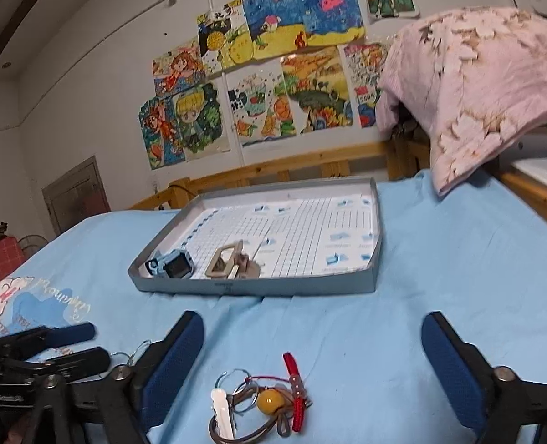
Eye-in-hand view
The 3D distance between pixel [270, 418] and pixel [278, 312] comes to 12.7 cm.
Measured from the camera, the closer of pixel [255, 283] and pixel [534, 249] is pixel [534, 249].
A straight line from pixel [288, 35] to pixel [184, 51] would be 52.2 cm long.
